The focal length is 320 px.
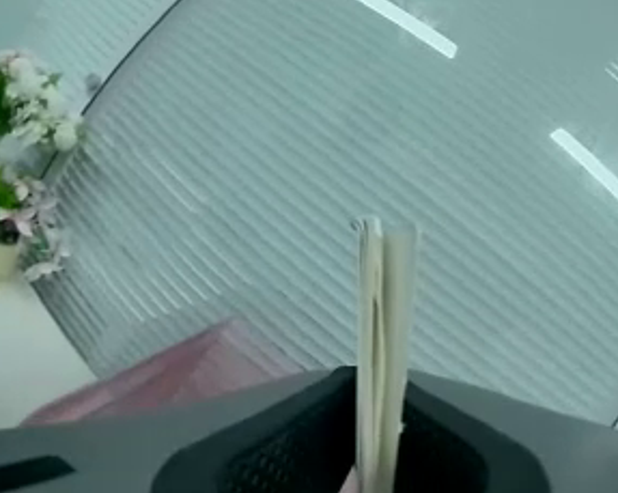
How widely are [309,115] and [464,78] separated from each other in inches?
10.17

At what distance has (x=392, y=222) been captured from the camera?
453 mm

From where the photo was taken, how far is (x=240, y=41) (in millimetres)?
497

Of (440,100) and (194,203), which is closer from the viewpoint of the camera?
(440,100)

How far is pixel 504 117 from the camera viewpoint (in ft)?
1.382

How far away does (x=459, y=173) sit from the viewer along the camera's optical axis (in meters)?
0.436

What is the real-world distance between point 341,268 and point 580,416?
0.472 metres

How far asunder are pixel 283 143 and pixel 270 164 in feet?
0.127

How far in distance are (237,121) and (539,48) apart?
0.537m

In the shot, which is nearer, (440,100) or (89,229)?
(440,100)

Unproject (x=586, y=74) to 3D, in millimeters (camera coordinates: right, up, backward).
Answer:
(483, 293, -390)

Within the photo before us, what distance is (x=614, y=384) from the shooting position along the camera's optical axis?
1.284 ft

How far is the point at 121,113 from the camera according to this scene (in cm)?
53.6

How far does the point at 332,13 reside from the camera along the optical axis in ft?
1.537

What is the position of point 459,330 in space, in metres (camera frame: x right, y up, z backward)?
(0.214, -0.128, -0.438)

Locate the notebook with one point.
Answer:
(375, 293)

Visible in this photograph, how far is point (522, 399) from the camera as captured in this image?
1.383ft

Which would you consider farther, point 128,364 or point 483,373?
point 128,364
